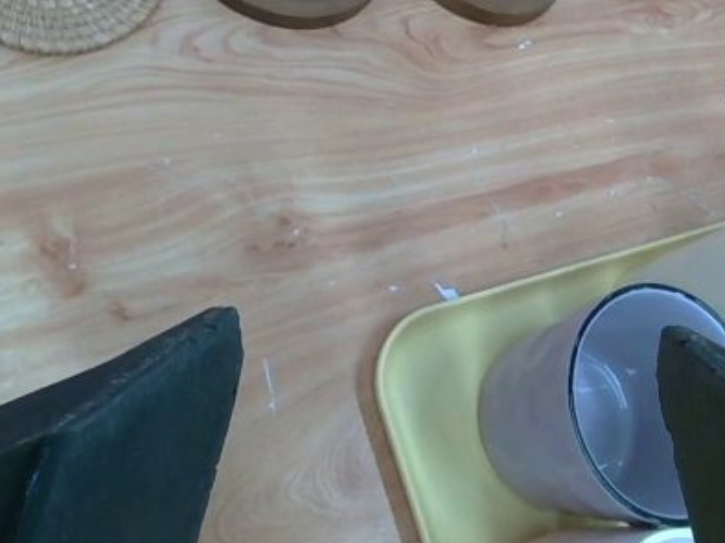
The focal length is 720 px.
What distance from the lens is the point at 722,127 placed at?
16.71 inches

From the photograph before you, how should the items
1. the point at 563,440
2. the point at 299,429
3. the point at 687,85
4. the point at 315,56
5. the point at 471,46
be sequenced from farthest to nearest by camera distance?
the point at 687,85 → the point at 471,46 → the point at 315,56 → the point at 299,429 → the point at 563,440

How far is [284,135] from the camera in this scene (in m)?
0.342

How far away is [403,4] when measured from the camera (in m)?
0.382

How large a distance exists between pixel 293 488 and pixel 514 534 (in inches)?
3.93

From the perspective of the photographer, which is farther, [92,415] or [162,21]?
[162,21]

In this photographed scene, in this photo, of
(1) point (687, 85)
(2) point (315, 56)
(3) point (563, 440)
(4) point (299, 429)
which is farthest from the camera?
(1) point (687, 85)

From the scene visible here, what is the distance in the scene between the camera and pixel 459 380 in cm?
32.8

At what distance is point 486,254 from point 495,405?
0.081 m

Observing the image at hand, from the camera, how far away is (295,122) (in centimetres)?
34.6

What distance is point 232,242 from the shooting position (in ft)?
1.055

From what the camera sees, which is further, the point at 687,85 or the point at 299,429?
the point at 687,85

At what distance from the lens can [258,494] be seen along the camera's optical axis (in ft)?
0.970

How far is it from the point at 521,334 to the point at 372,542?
11.7 cm

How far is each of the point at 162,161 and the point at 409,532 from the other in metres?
0.191

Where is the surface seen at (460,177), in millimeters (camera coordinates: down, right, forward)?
(-48, 50, 362)

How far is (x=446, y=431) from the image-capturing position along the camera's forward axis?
1.050 feet

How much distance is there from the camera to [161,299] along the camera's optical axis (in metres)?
0.307

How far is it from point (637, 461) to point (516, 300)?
0.303 ft

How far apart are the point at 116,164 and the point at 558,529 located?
25.1 cm

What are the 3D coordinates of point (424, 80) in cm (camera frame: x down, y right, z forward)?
(-10.0, 3.3, 37.2)

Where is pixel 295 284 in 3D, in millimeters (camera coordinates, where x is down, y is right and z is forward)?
(5, -29, 324)
